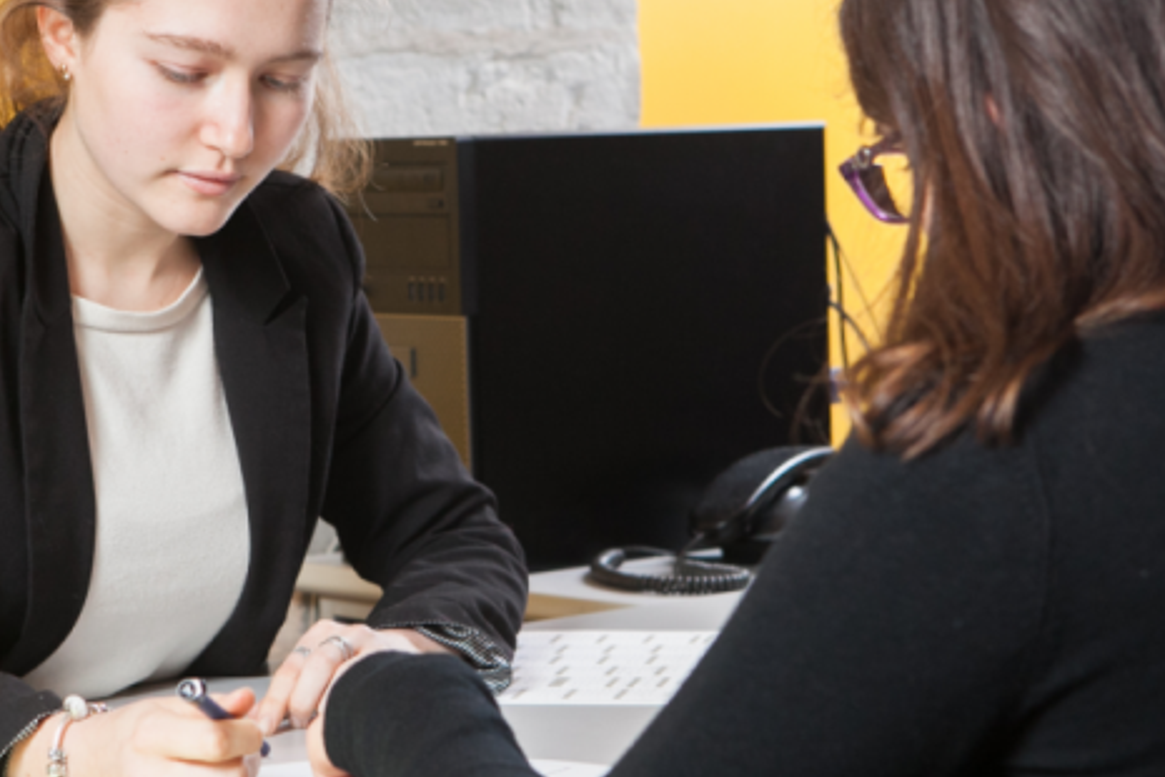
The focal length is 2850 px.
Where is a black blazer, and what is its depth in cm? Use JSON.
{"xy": [11, 487], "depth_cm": 200.2}
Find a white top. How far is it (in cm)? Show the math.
Position in the image: (156, 497)
Edge pixels: (136, 683), (201, 271)
Apparent size = sqrt((201 - 136)^2 + (683 - 271)^2) = 417 px
True size: about 30.8 cm
Depth = focal length * true size / apparent size = 2850 * 30.8 / 417 = 210.5 cm
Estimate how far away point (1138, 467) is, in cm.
134.7
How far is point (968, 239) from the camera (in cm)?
141.1
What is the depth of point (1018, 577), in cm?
134.3
